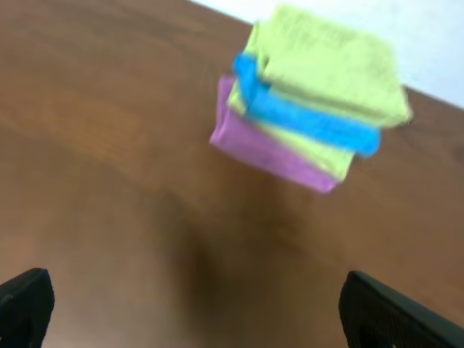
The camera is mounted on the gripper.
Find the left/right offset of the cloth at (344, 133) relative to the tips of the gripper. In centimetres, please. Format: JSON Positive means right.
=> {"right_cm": 15.6}
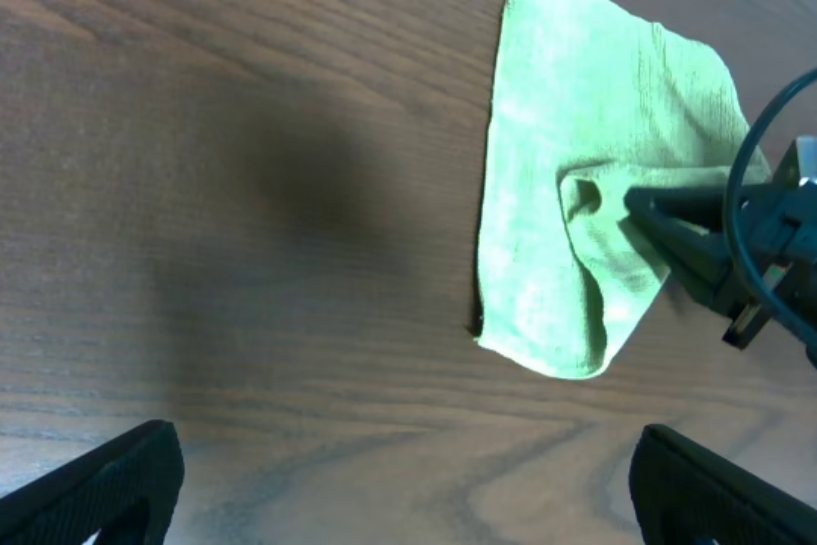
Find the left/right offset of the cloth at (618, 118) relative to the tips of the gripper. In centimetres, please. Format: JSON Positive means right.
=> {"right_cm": 15.8}
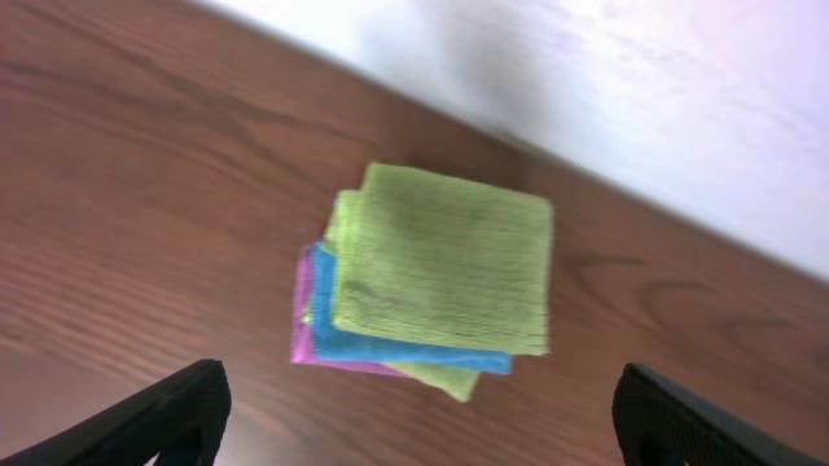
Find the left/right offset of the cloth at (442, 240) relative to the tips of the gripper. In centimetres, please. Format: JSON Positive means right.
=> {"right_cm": 1.8}
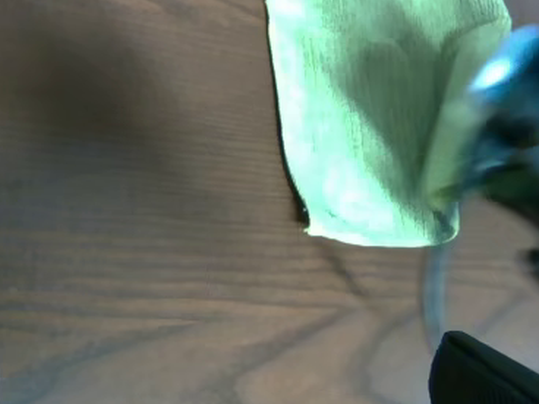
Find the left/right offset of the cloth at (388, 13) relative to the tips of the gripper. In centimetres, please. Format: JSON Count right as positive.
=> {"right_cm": 14.2}
